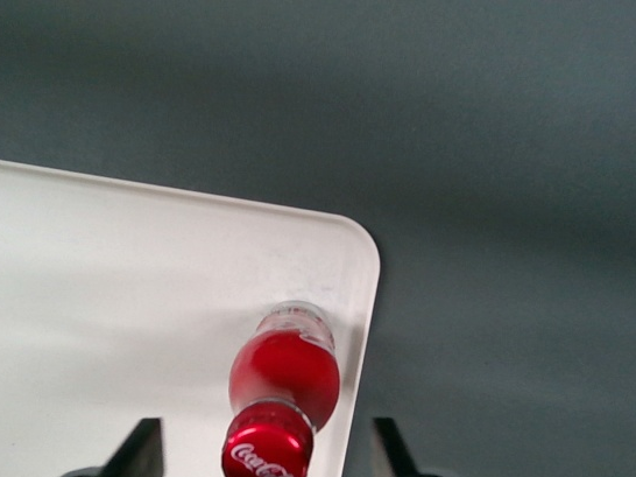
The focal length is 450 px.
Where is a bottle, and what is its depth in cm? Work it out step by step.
Pixel: (285, 379)
Opposite edges: (230, 397), (334, 407)
Span in pixels = √((334 - 230)² + (407 - 397)²) = 104 px
True span ≈ 4.7 cm
Depth = focal length × true span / span in pixels = 450 × 4.7 / 104 = 20.3 cm
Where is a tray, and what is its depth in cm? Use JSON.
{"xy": [83, 306], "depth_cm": 32.3}
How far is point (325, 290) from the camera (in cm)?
31.4
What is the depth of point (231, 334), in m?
0.32
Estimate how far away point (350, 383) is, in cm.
31.7
